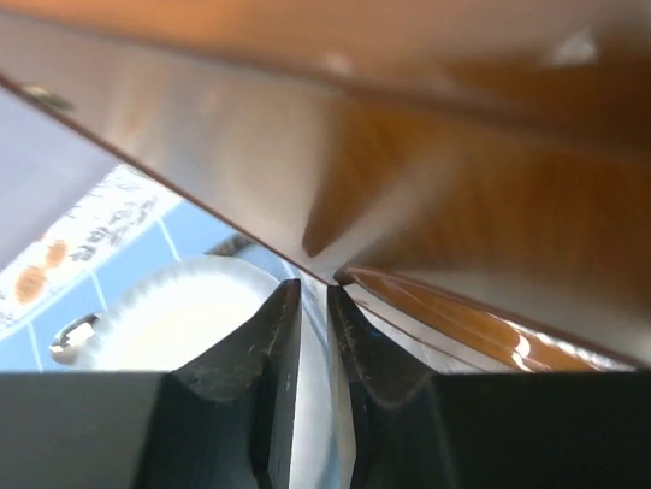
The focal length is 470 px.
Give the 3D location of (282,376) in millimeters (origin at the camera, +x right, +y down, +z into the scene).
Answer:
(-8, 26, 92)

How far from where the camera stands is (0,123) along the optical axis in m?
0.38

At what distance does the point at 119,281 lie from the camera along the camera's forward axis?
419 millimetres

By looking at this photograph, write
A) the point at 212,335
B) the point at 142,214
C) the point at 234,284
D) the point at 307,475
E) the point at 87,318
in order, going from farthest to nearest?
the point at 142,214 > the point at 87,318 > the point at 212,335 > the point at 234,284 > the point at 307,475

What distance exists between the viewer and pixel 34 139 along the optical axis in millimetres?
408

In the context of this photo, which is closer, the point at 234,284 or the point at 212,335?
the point at 234,284

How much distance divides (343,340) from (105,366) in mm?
318

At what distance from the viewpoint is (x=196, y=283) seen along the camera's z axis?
0.34 m

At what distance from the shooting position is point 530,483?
0.097 feet

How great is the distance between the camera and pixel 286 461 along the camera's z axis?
11.0 cm

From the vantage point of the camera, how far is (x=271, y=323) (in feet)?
0.34

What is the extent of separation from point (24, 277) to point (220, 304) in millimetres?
260

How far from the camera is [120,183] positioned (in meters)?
0.46

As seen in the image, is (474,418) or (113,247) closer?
(474,418)

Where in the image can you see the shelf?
(448, 107)

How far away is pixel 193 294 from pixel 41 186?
22.5 centimetres

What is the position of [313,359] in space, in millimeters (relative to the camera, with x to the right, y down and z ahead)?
(-8, 71, 295)

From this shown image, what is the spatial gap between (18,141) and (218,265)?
22.6 cm
